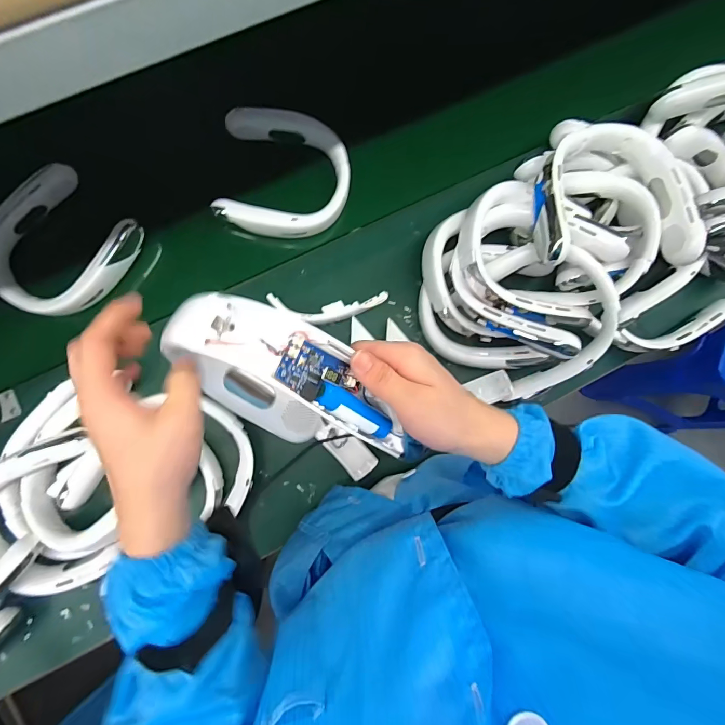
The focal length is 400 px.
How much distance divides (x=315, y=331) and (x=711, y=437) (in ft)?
5.97

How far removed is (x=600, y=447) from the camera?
28.6 centimetres

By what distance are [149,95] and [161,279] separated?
0.991ft

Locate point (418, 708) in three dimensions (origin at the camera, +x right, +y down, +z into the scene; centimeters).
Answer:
(2.8, 17.4, 20.3)

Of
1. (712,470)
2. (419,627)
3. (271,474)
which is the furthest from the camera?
(271,474)

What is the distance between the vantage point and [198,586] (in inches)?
10.02

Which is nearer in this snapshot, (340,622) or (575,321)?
(340,622)

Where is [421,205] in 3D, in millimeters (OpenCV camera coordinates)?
(101, -272, 680)

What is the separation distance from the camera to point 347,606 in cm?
29.2

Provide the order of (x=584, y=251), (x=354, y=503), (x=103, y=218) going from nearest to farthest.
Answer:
(x=354, y=503), (x=584, y=251), (x=103, y=218)

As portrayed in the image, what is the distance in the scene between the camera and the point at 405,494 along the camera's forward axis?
43.5 cm

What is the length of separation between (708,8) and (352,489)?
3.600ft

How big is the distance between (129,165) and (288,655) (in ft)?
2.49

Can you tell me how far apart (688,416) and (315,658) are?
172.2 cm

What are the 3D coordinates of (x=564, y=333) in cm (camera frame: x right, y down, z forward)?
(25.7, -3.8, 50.8)

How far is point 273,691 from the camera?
260mm

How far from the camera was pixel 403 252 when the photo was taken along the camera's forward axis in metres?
0.66

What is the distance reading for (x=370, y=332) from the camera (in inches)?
24.73

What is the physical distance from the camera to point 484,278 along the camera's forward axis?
536 millimetres

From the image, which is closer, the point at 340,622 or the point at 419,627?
the point at 419,627

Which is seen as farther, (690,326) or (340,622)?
(690,326)

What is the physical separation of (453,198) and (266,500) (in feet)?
1.89

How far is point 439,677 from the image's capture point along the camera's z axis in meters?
0.21
